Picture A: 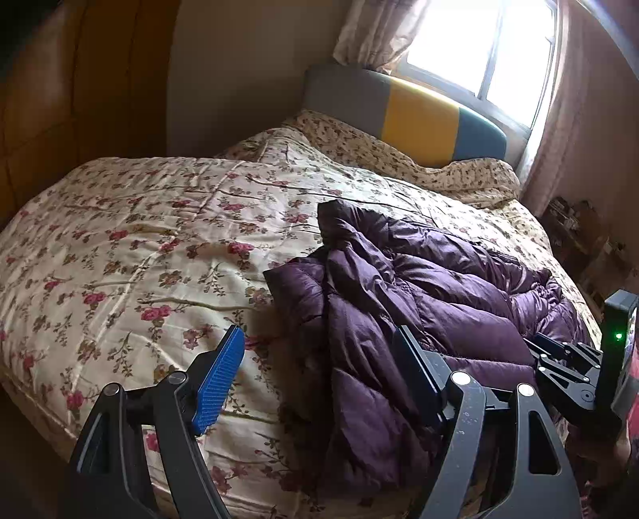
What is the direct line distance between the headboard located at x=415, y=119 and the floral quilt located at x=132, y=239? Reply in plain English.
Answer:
Around 1126 mm.
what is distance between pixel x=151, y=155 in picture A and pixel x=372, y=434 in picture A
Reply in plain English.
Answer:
About 1702 mm apart.
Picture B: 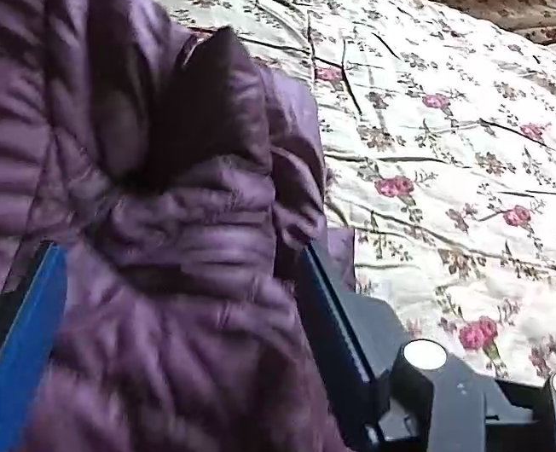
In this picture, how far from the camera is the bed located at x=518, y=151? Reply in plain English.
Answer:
397 mm.
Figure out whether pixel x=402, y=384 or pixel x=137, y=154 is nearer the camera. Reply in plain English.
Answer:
The nearer one is pixel x=402, y=384.
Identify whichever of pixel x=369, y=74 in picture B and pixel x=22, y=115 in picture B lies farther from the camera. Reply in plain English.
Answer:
I'd go with pixel x=369, y=74 in picture B.
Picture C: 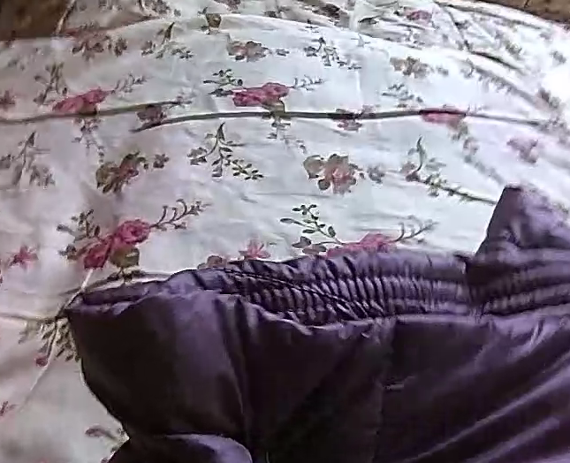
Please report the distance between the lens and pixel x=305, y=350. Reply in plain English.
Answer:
It's about 121 mm away.
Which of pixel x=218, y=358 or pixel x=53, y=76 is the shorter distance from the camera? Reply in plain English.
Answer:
That would be pixel x=218, y=358.
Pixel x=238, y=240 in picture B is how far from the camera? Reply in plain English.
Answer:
Its depth is about 141 mm.
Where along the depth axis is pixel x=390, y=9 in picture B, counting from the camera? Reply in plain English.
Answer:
611 mm, roughly.
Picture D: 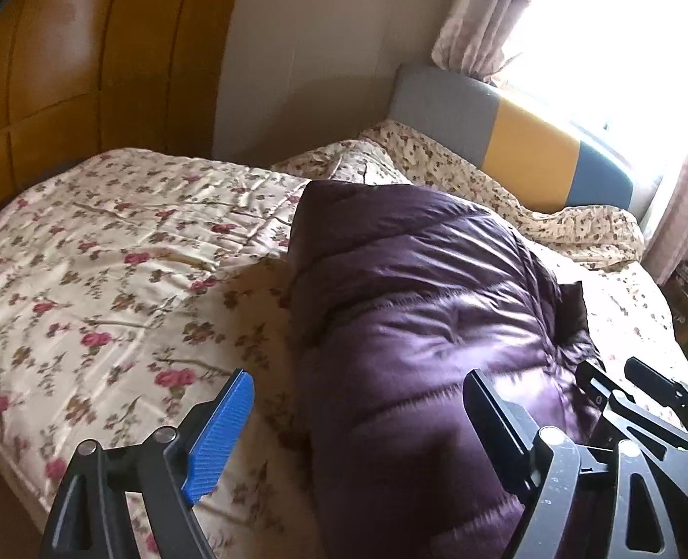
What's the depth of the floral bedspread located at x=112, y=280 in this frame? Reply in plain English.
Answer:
The depth is 250 mm.
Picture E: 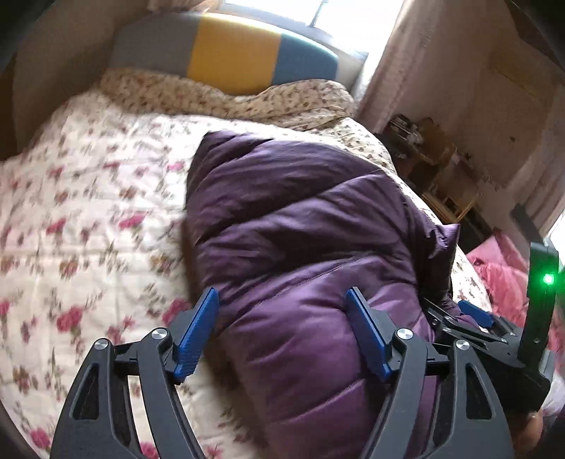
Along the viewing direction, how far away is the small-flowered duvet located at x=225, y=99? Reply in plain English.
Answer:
Close to 690 mm.
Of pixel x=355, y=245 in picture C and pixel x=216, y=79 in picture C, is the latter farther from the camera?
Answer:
yes
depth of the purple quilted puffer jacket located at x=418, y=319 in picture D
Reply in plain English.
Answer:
Depth: 155 mm.
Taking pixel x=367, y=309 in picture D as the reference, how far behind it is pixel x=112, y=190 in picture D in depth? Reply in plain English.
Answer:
228 mm farther.
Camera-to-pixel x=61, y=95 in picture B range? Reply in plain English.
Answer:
Close to 152 mm.
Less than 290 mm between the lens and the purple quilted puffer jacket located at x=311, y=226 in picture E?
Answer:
yes
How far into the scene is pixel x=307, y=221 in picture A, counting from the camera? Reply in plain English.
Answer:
350 mm from the camera.
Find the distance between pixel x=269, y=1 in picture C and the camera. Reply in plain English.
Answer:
531 mm from the camera.
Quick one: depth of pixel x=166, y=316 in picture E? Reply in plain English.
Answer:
Somewhere near 139 mm.
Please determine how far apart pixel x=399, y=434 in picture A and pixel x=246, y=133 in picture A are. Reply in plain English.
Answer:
It comes to 1521 mm.
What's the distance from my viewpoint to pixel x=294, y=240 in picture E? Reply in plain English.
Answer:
Roughly 138 mm.
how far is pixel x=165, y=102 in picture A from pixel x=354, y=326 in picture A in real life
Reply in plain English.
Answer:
Around 1715 mm, point to point.
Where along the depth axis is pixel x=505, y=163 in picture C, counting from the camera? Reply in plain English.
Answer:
Maybe 275 mm.
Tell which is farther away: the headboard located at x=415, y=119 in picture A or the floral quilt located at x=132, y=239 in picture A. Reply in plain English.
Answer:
the headboard
